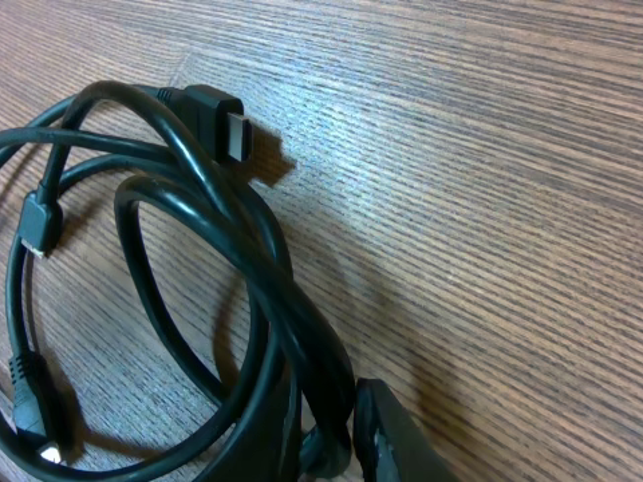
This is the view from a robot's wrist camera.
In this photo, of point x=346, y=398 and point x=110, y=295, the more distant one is point x=110, y=295.
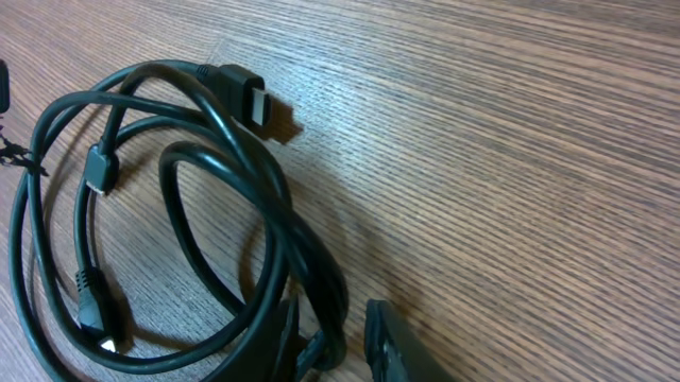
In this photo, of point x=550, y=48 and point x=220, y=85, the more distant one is point x=220, y=85.
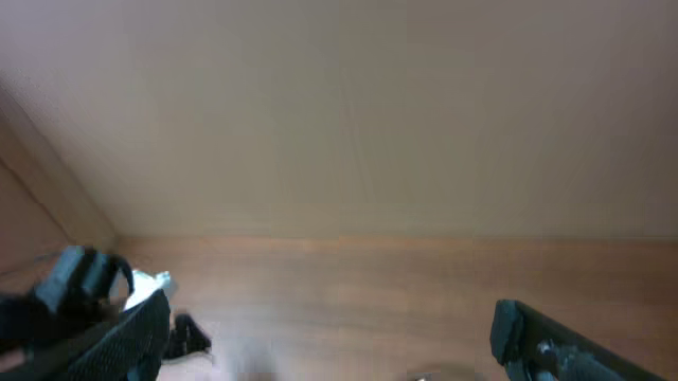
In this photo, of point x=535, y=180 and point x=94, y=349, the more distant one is point x=535, y=180.
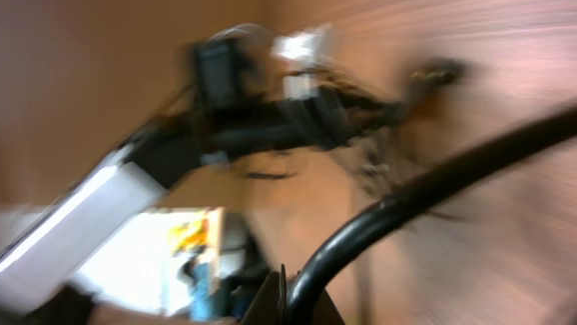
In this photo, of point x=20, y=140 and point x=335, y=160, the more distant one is point x=20, y=140.
